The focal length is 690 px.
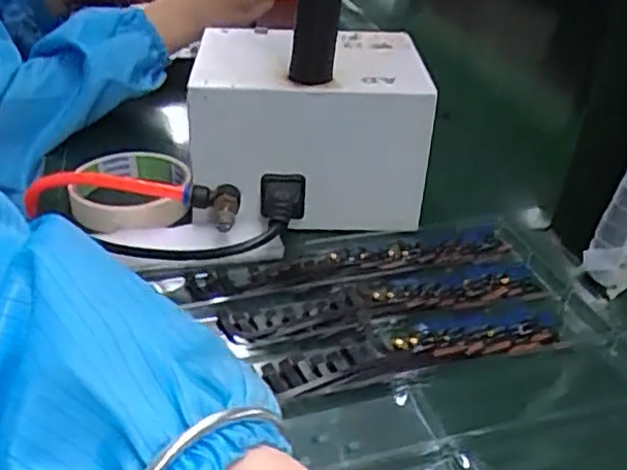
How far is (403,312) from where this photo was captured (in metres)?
0.40

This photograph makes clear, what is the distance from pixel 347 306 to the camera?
39.8cm

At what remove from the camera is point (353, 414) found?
337 millimetres

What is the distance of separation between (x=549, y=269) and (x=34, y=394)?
34.7 cm

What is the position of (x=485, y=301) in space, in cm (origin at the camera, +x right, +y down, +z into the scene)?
(10.2, 3.9, 41.3)

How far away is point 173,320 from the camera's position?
0.23m

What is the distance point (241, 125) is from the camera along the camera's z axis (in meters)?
0.43

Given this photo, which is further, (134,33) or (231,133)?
(134,33)

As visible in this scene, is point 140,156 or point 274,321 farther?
point 140,156

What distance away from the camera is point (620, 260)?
16.82 inches

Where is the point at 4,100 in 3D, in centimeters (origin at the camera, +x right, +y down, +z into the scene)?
(-24.6, -10.7, 54.2)

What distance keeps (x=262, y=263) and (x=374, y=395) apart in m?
0.13

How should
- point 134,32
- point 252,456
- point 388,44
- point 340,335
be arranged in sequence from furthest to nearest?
1. point 134,32
2. point 388,44
3. point 340,335
4. point 252,456

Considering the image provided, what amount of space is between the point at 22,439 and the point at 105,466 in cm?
2.3

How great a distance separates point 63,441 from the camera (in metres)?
0.18

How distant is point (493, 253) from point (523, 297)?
0.05 m

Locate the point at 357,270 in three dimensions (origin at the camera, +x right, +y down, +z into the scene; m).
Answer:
(0.027, 0.022, 0.429)

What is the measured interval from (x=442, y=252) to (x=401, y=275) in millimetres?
46

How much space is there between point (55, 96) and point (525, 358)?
415mm

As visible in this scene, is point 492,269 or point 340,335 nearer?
point 340,335

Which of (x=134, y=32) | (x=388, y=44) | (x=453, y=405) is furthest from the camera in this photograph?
(x=134, y=32)

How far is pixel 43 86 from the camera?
553 millimetres

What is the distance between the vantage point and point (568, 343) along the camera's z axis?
0.39 m
